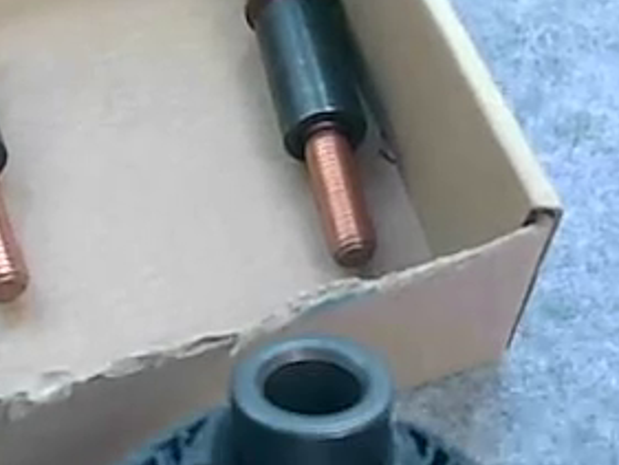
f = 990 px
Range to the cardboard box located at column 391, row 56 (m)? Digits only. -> 0.200
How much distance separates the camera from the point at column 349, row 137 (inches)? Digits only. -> 8.3
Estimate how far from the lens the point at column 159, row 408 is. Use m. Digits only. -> 0.157
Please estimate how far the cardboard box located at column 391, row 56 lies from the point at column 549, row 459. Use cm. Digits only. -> 8.5
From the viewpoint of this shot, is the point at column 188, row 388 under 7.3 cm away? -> Nope
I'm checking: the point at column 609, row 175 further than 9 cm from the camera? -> Yep
